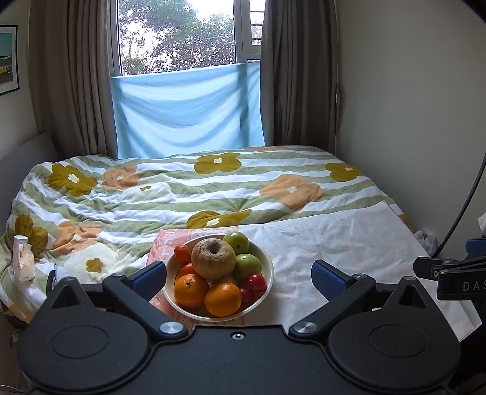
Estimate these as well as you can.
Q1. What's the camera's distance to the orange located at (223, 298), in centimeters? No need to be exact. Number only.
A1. 31

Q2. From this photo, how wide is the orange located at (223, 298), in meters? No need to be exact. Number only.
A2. 0.05

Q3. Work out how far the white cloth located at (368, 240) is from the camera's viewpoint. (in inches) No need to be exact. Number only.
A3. 18

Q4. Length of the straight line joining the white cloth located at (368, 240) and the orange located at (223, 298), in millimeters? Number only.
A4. 365

